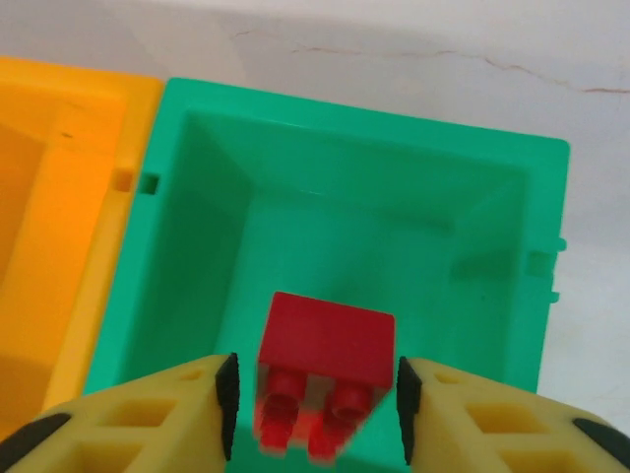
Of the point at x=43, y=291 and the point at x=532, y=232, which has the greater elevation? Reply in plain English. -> It's the point at x=532, y=232.
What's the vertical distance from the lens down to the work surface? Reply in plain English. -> The camera is at 7.3 inches.
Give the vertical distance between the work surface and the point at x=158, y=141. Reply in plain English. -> It's 3.1 inches up.
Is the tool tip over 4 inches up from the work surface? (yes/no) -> no
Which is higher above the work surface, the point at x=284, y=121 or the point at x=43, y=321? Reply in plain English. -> The point at x=284, y=121 is higher.
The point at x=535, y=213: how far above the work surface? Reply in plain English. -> It's 3.1 inches up.
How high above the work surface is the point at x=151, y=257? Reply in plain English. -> Its height is 3.0 inches.
